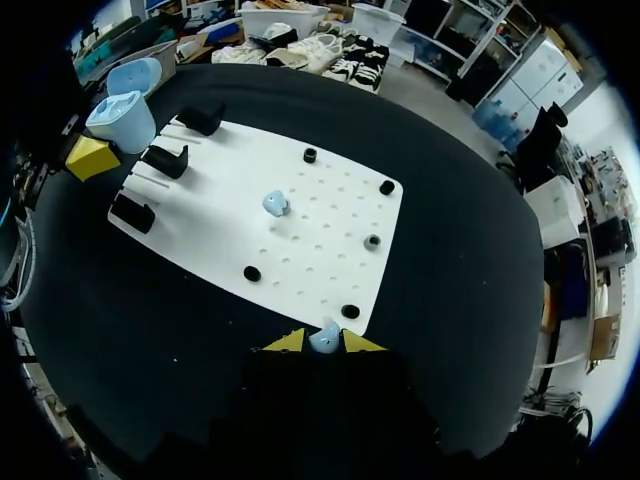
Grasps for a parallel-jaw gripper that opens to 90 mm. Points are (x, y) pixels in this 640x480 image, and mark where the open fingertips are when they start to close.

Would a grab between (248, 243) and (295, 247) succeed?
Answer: No

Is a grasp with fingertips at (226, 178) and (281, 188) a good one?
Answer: No

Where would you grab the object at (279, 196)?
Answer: [[253, 219], [298, 212]]

